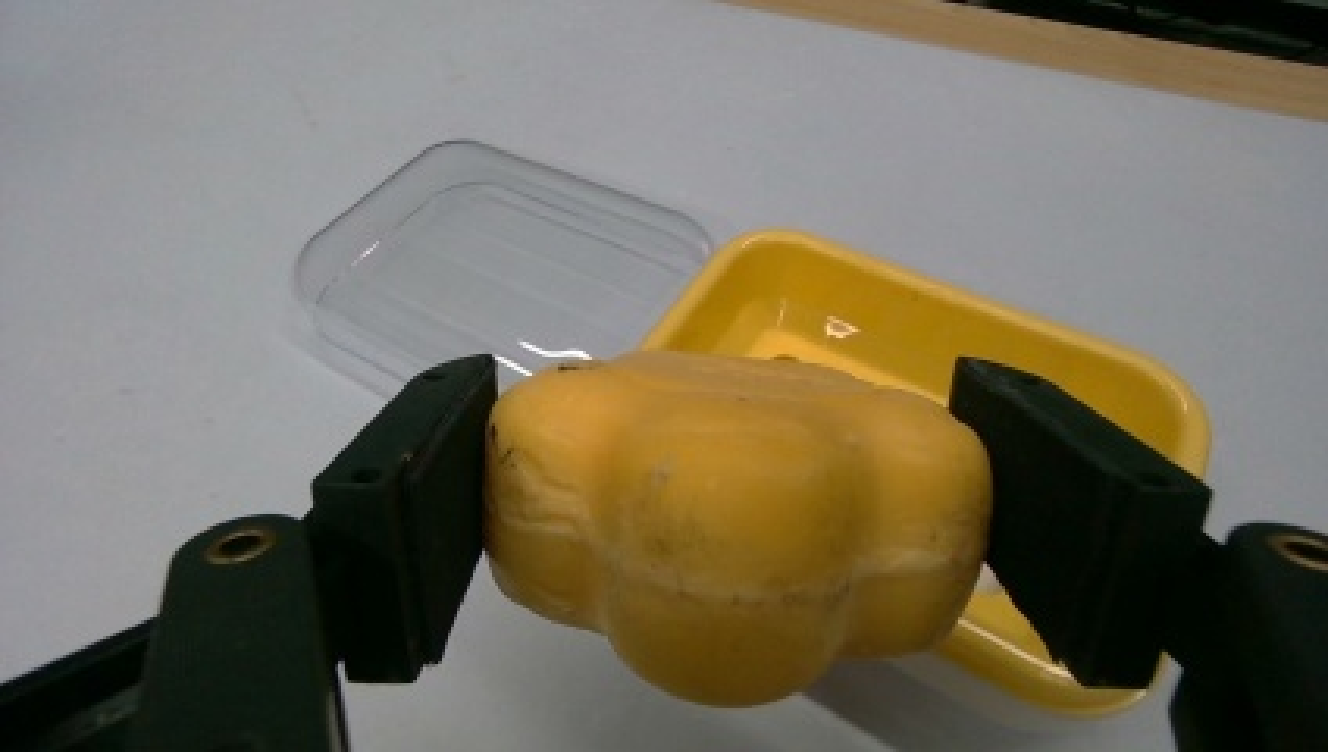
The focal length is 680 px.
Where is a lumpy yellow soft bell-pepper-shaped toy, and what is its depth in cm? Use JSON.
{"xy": [740, 509], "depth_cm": 6.6}
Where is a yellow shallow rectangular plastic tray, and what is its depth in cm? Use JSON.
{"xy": [790, 296], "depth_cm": 20.9}
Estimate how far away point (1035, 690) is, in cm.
12.7
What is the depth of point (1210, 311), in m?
0.22
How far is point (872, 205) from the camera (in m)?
0.26
